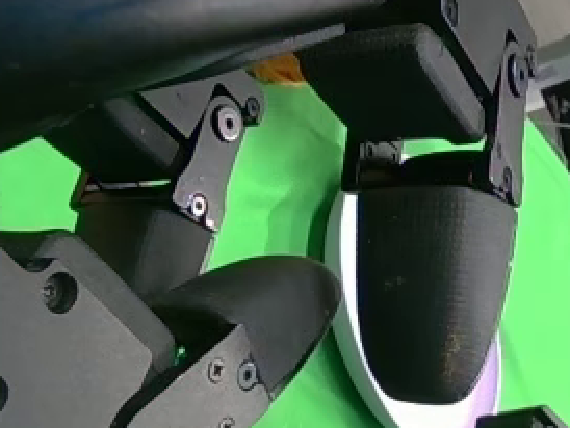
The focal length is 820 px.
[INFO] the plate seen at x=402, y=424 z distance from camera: 0.438 m.
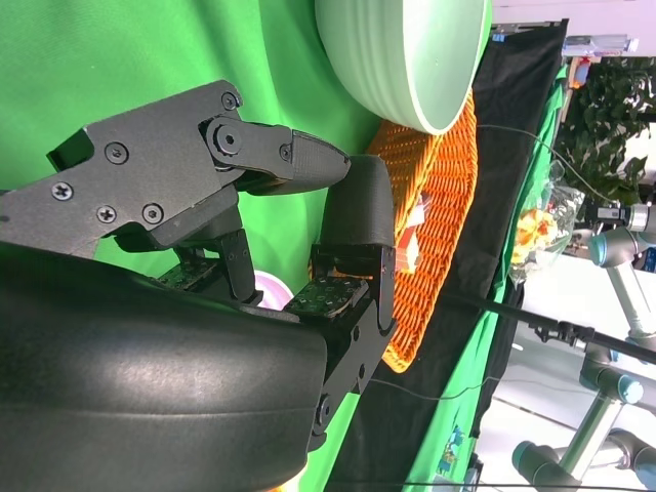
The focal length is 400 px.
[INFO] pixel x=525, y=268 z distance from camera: 1.030 m.
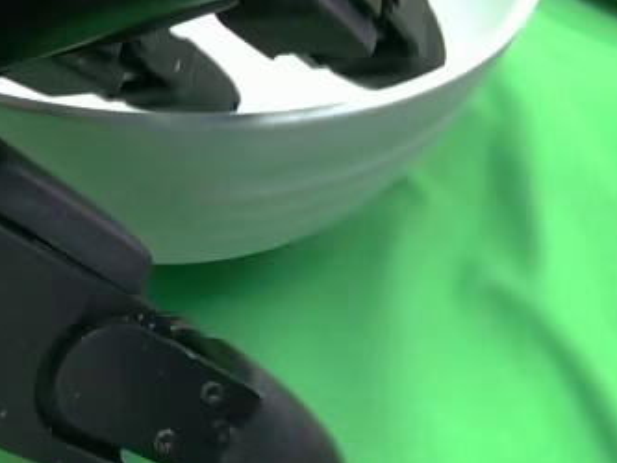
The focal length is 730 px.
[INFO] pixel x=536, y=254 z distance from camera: 0.248 m.
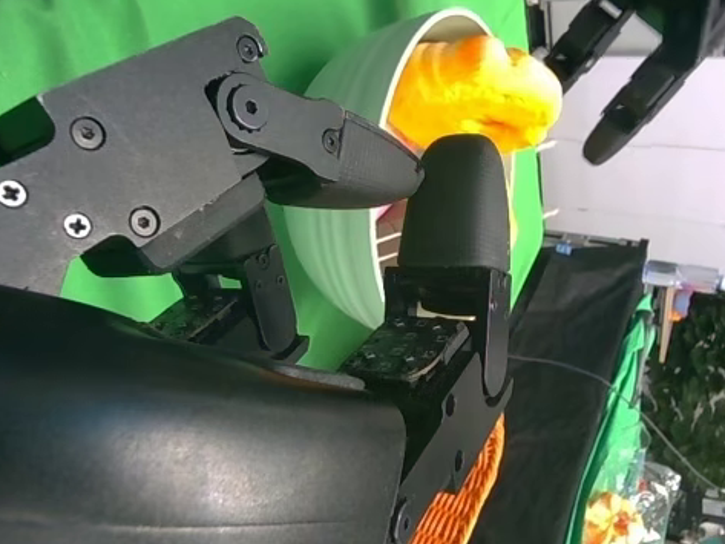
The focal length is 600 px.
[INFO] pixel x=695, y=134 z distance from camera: 2.219 m.
